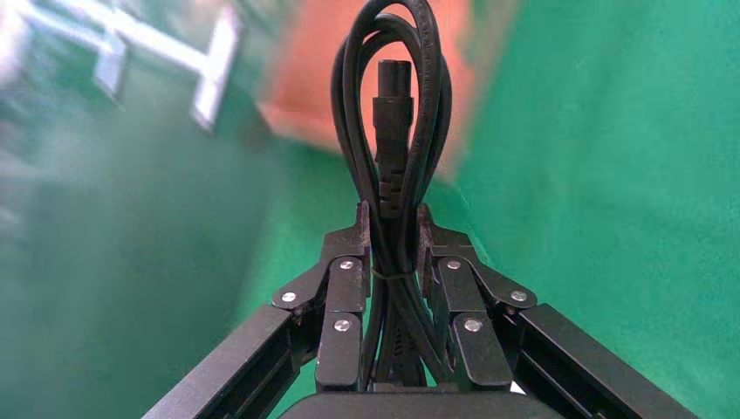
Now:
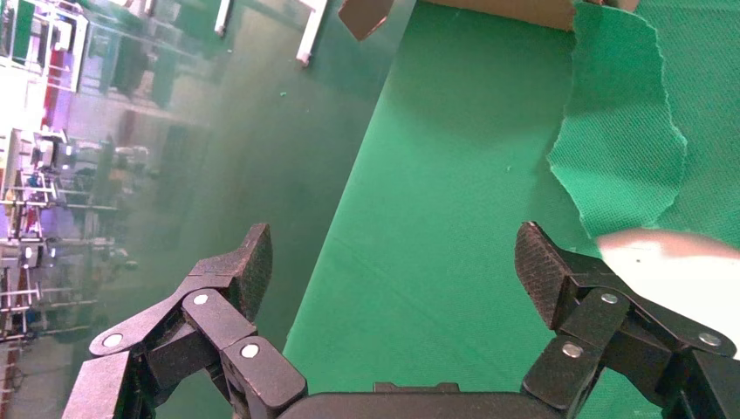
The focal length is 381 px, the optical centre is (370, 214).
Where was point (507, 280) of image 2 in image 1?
hidden
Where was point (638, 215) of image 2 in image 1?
hidden
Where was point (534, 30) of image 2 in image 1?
hidden
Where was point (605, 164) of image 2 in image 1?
hidden
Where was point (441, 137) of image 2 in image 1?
hidden
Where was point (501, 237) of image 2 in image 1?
hidden
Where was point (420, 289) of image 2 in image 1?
hidden
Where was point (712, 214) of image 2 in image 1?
hidden
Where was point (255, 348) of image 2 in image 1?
on the gripper
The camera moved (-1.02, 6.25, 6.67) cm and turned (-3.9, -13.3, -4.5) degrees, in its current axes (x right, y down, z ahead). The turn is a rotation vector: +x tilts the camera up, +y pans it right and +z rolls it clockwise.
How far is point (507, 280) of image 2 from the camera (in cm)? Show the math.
In image 1: hidden, so can't triangulate
Depth by eye ≈ 26.7 cm
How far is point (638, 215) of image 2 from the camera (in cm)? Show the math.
In image 1: hidden, so can't triangulate
Depth by eye ≈ 20.8 cm
